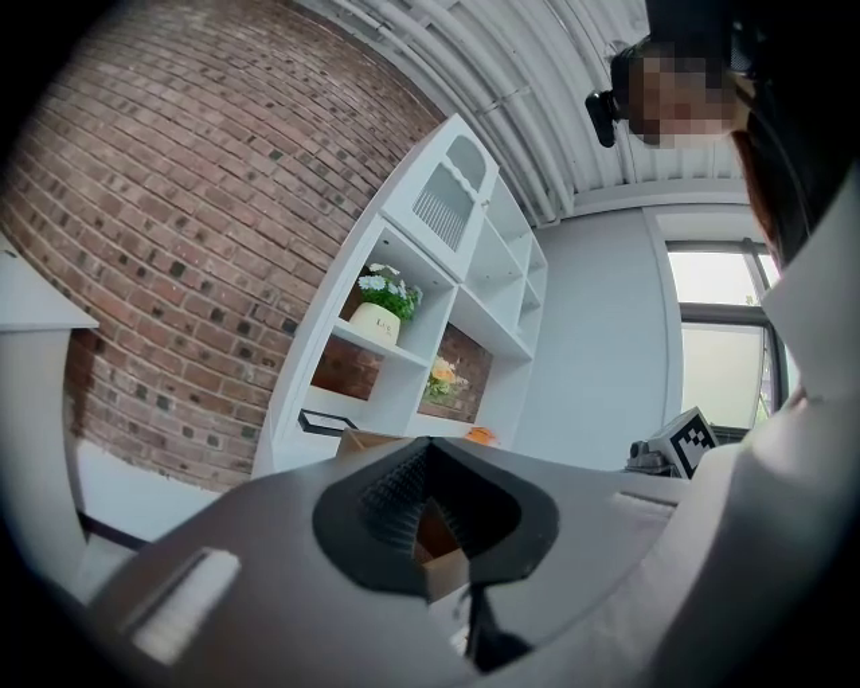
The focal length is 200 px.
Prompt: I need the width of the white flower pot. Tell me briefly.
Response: It measures about 8.1 cm.

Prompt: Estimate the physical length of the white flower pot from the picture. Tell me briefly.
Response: Probably 11.6 cm.

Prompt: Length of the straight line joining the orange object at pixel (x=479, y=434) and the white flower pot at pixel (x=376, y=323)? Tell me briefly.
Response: 80.9 cm

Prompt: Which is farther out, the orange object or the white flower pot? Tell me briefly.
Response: The orange object, I'd say.

